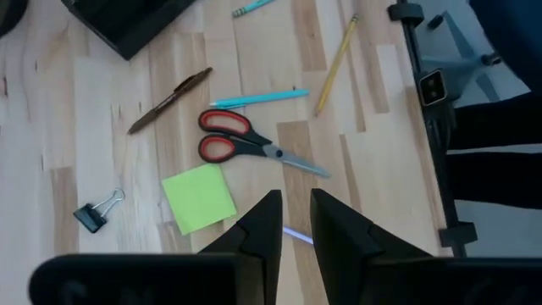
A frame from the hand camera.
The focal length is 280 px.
Q1. Is the spot at pixel x=131, y=60 in excess of 80 cm from the lens?
A1. no

Q2. What's the distance between the spot at pixel x=66, y=81 and the black binder clip at x=94, y=211?
A2. 17.8 cm

Q3. Give me the range from the camera to the spot at pixel x=81, y=107.
A3. 35.9 cm

